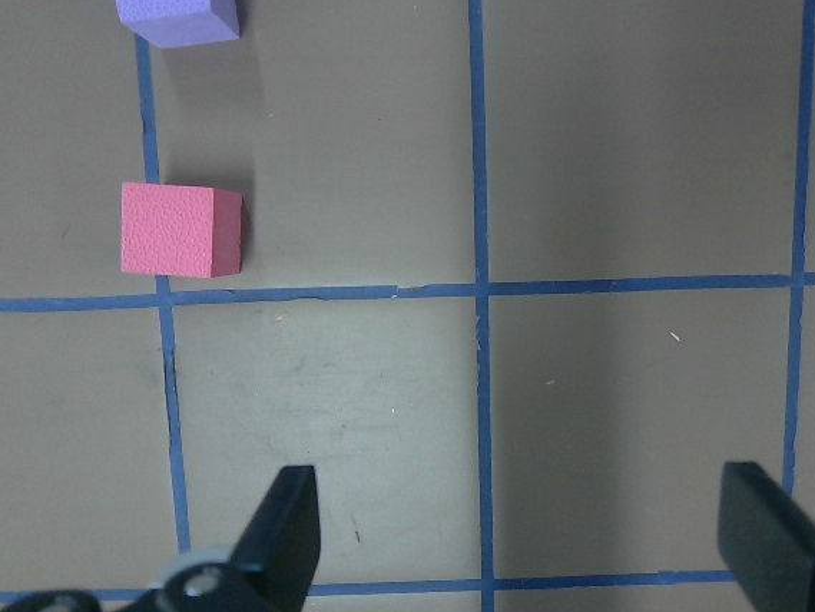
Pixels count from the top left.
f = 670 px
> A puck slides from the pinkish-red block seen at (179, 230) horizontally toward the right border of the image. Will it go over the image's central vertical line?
yes
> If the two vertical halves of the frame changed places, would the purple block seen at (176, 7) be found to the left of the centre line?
no
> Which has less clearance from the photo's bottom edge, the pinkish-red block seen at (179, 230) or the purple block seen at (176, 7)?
the pinkish-red block
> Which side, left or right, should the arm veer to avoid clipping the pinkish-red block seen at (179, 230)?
right
